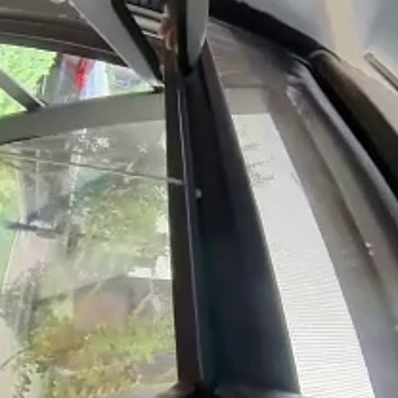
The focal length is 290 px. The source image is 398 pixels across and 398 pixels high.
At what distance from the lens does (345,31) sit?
444 mm

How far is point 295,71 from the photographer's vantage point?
1.510 feet

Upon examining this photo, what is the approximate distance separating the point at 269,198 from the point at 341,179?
94 millimetres

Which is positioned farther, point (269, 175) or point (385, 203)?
point (269, 175)

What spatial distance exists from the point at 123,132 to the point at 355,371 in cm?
45.2

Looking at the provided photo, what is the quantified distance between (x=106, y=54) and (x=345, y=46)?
0.407m

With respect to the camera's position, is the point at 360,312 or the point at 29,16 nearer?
the point at 360,312

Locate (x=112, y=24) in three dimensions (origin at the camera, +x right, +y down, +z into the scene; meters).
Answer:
(-0.066, -0.135, 0.205)

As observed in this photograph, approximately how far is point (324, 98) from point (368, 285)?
0.892 feet

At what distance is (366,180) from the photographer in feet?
0.978

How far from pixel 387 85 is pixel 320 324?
1.304 ft

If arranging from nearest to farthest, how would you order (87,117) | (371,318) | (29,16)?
(371,318)
(29,16)
(87,117)

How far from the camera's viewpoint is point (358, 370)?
0.227m

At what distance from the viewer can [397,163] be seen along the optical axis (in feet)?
0.935

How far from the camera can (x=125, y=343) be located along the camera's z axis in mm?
260

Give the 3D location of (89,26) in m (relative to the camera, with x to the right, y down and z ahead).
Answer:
(-0.163, -0.264, 0.400)

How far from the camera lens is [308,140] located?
0.397 metres

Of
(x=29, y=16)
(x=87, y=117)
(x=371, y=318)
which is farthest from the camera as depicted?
(x=87, y=117)

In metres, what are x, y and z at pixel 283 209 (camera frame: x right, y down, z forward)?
(0.108, 0.012, 0.360)

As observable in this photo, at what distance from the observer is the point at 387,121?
32.4 centimetres

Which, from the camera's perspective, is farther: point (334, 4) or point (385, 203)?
point (334, 4)

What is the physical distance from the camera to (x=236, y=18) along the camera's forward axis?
408 millimetres

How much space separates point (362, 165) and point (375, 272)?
0.125 metres
